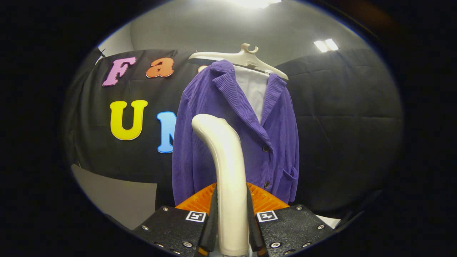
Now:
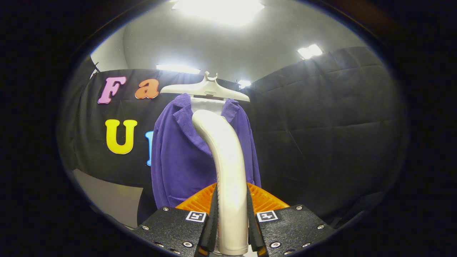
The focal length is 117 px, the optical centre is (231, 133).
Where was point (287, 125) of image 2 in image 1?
[314, 111]
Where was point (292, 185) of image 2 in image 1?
[316, 174]
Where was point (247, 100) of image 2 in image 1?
[286, 78]
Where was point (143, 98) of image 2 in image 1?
[155, 77]
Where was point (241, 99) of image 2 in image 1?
[281, 76]
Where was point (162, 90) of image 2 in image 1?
[192, 57]
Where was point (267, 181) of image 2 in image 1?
hidden
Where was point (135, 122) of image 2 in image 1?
[145, 103]
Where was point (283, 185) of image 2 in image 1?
[306, 174]
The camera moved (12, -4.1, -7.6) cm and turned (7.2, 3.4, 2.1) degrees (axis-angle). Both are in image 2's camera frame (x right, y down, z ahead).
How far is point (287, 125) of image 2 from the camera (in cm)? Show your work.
Same point in image 1: (314, 111)
Lens distortion: too large to triangulate
Estimated depth ≈ 73.9 cm
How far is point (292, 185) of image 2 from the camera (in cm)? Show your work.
Same point in image 1: (316, 174)
Lens distortion: too large to triangulate
Estimated depth ≈ 63.5 cm
